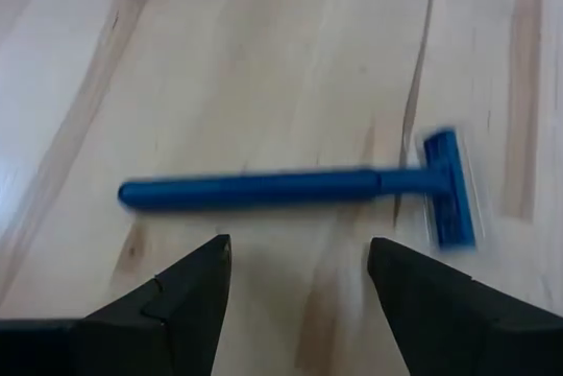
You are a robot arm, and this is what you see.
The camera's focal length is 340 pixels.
1. I need the distance from the fingertips to the blue razor near [279, 188].
0.022 m.
